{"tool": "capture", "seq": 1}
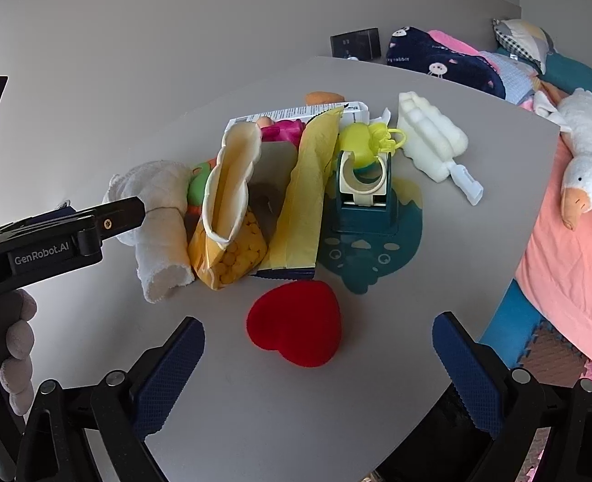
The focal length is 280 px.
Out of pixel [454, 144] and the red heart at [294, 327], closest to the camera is the red heart at [294, 327].
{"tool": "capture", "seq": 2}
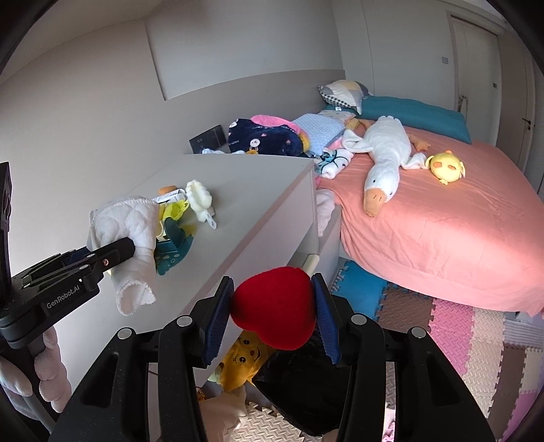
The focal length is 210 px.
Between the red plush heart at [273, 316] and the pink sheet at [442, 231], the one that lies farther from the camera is the pink sheet.
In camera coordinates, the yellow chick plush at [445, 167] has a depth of 70.0 cm.
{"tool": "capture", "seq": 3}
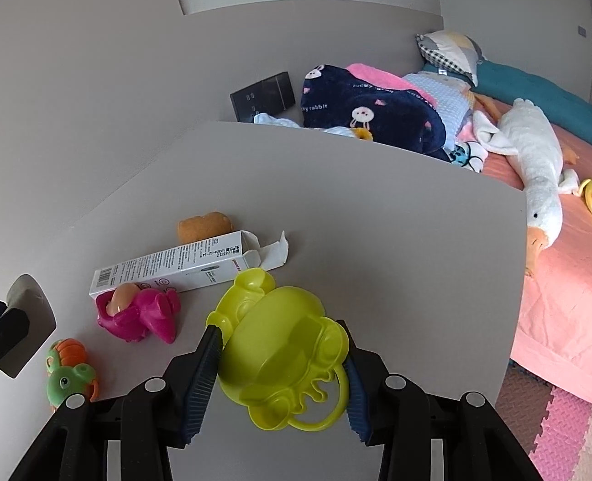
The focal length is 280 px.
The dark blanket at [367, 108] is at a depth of 46.3 cm.
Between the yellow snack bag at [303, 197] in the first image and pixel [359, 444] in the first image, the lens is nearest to pixel [359, 444] in the first image.
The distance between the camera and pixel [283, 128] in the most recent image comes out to 38.4 cm.
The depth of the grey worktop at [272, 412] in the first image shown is 12.3 cm.
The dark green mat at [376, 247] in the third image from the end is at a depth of 17.2 cm.
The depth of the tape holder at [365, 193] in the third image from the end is 15.5 cm.
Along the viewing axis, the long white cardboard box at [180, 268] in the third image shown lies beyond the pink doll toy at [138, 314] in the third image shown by 2.5 cm.
